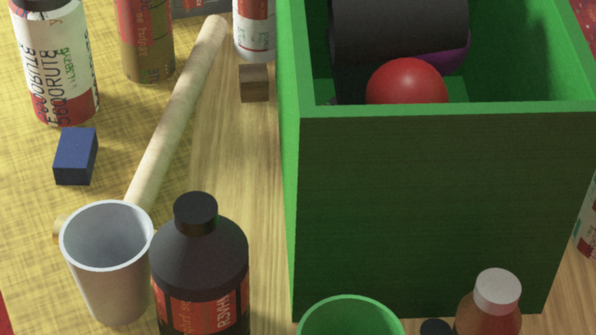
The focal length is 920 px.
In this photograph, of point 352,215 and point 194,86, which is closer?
point 352,215

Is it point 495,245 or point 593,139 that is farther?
point 495,245

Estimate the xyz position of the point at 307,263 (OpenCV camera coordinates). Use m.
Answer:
(0.007, 0.070, 0.672)

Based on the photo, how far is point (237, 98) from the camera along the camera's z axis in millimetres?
907

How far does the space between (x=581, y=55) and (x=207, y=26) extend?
439mm

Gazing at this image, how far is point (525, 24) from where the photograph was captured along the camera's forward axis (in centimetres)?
72.5

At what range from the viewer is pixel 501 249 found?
0.674 m

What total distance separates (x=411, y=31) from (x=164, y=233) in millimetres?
229

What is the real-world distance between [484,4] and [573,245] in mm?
232

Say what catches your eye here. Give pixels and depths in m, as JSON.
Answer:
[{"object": "cup", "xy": [394, 29], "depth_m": 0.669}, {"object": "bottle", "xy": [200, 270], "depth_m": 0.618}, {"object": "block", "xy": [75, 156], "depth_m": 0.814}]

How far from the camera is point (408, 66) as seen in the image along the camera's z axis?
674 mm

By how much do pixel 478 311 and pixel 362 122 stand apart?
0.156 metres

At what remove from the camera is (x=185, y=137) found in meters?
0.867

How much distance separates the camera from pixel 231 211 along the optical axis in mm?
804

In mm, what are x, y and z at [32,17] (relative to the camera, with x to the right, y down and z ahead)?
(-223, -126, 775)

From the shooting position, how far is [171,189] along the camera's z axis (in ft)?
2.691

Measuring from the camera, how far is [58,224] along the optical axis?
75.5 cm

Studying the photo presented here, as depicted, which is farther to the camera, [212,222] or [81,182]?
[81,182]
